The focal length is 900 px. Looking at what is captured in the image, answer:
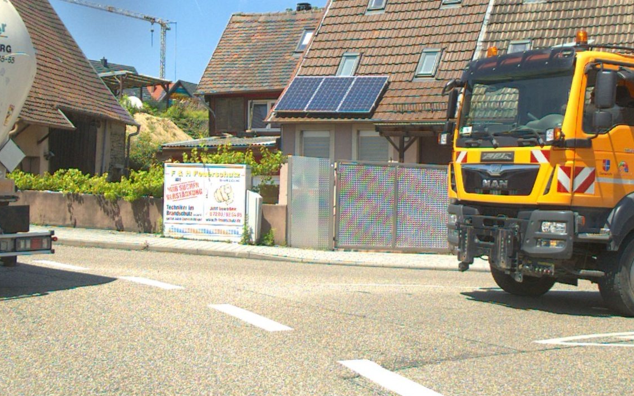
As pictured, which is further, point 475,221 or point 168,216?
point 168,216

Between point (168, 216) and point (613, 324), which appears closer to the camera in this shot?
point (613, 324)

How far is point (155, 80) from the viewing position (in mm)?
52390

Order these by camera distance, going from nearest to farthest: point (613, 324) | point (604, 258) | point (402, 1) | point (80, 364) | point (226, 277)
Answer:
point (80, 364) → point (613, 324) → point (604, 258) → point (226, 277) → point (402, 1)

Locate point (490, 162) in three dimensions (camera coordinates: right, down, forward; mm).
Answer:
(2128, -415, 11225)

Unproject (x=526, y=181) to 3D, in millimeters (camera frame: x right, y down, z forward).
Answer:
(2429, -184, 10652)

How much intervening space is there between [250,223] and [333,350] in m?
11.7

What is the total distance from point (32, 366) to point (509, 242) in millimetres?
5962

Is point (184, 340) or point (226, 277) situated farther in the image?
point (226, 277)

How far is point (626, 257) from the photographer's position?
10605 mm

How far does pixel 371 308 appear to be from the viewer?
10.1m

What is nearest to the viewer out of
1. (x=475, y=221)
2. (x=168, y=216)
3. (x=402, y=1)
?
(x=475, y=221)

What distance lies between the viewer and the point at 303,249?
1922cm

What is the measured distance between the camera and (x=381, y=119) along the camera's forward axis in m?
24.3

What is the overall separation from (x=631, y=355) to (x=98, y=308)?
17.3ft

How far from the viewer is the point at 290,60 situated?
98.8ft

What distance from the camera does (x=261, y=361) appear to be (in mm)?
6997

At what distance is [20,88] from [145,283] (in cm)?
290

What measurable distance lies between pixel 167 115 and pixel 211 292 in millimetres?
40281

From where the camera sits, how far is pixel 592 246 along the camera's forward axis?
11.6m

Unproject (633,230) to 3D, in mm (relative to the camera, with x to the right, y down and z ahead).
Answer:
(3630, 351, 10604)

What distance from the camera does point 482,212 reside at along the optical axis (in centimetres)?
1151

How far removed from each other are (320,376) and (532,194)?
4.85 m
